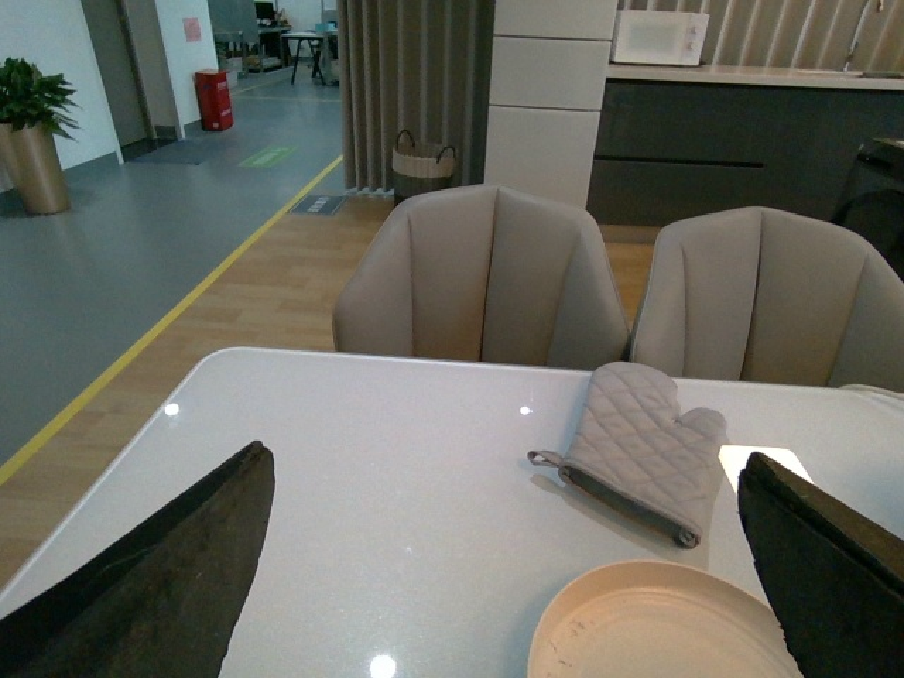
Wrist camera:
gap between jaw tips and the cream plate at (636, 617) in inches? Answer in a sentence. I estimate 16.3 inches.
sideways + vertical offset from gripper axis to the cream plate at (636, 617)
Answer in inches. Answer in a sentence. Go 5.4 inches to the right and 13.3 inches down.
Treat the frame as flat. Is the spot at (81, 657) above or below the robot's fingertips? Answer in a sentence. In the frame, the spot at (81, 657) is below the robot's fingertips.
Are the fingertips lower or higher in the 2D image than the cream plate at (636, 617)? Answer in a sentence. In the 2D image, the fingertips appear higher than the cream plate at (636, 617).
